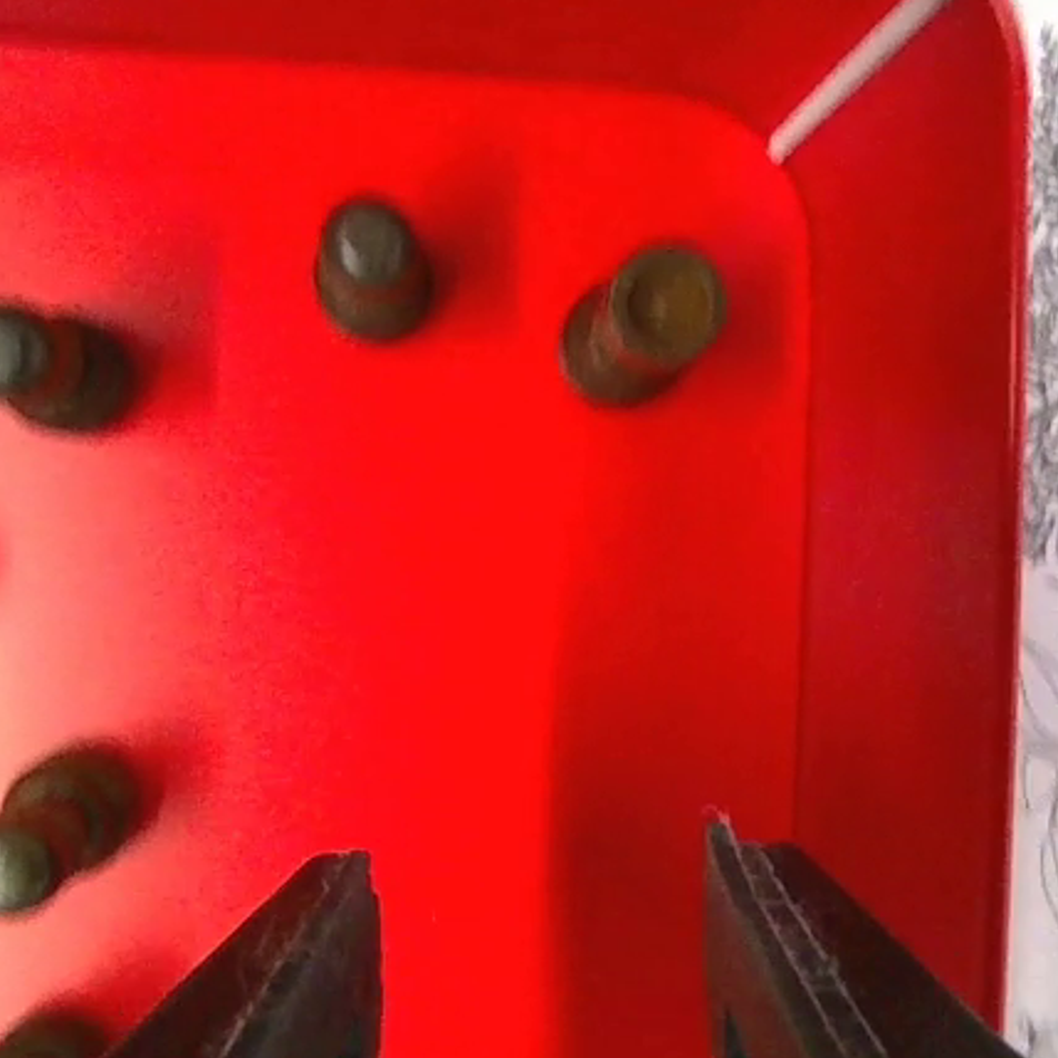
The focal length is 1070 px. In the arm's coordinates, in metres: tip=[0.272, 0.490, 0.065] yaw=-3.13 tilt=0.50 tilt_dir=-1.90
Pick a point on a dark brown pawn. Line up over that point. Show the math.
Dark brown pawn: pixel (643, 322)
Spot straight below the gripper: (505, 790)
Offset right in the picture ≈ 0.013 m
Offset up in the picture ≈ 0.057 m
Picture right, in the arm's axes = (cos(yaw), sin(yaw)) = (cos(-3.13), sin(-3.13)) = (-1.000, -0.012)
Picture up, in the arm's axes = (-sin(yaw), cos(yaw)) = (0.012, -1.000)
Move = offset right × picture right + offset up × picture up = 0.013 × (-1.000, -0.012) + 0.057 × (0.012, -1.000) = (-0.012, -0.057) m
Target = tip + move = (0.272, 0.490) + (-0.012, -0.057) = (0.260, 0.433) m
Distance to move = √((-0.012)² + (-0.057)²) = 0.058 m
Lined up already (within 0.02 m)? 0.058 ≥ 0.02, so no
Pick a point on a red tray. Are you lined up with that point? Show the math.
Red tray: pixel (475, 621)
Spot straight below the gripper: (505, 790)
Offset right in the picture ≈ -0.004 m
Offset up in the picture ≈ 0.023 m
Picture right, in the arm's axes = (cos(yaw), sin(yaw)) = (cos(-3.13), sin(-3.13)) = (-1.000, -0.012)
Picture up, in the arm's axes = (-sin(yaw), cos(yaw)) = (0.012, -1.000)
Move = offset right × picture right + offset up × picture up = -0.004 × (-1.000, -0.012) + 0.023 × (0.012, -1.000) = (0.004, -0.023) m
Target = tip + move = (0.272, 0.490) + (0.004, -0.023) = (0.276, 0.467) m
Distance to move = √(0.004² + (-0.023)²) = 0.023 m
Lined up (within 0.02 m)? 0.023 ≥ 0.02, so no
